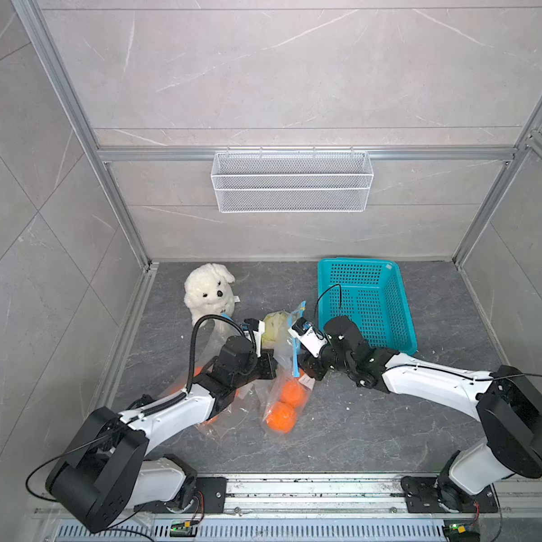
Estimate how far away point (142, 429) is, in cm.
46.5
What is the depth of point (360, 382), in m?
0.635
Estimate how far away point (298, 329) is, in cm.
73.9
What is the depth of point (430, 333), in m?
1.034
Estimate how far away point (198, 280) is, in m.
0.898
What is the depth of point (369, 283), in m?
1.133
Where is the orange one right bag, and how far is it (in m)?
(291, 394), 0.839 m
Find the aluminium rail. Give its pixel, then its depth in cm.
(248, 495), 76.2 cm
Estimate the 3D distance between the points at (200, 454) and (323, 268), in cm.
63.9
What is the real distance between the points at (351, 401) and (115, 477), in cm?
62.1
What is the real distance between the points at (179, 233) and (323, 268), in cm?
52.6
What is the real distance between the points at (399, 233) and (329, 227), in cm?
25.5
